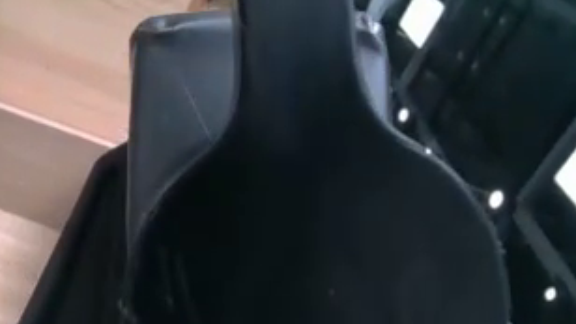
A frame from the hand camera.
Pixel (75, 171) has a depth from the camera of 74 cm.
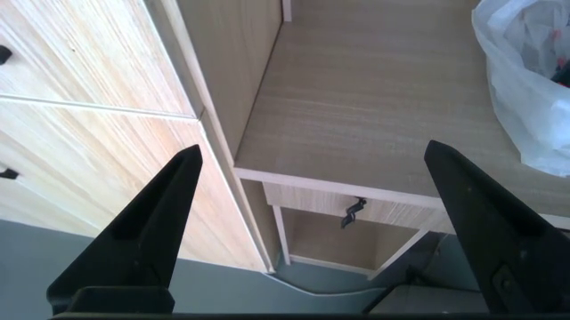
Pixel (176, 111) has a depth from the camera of 27 cm.
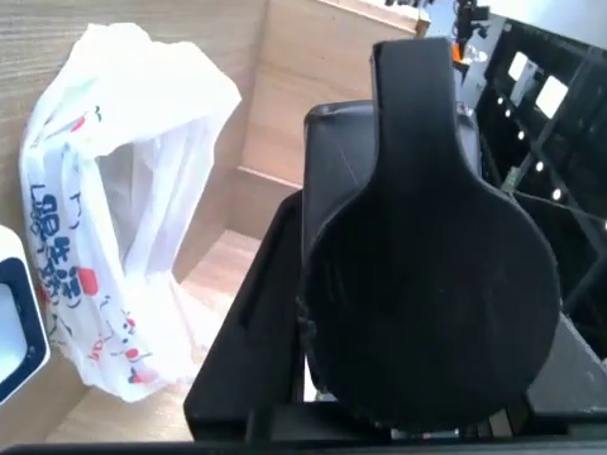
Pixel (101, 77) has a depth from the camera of 30 cm.
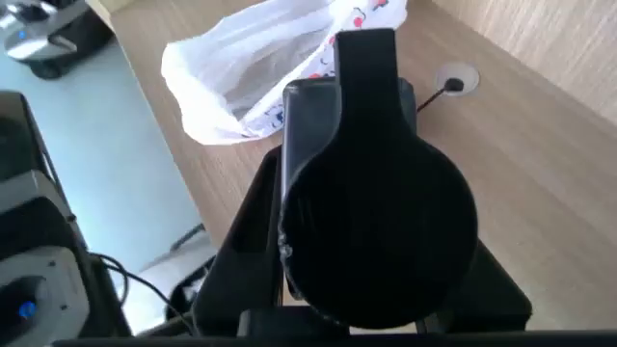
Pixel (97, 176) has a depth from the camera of 146 cm.
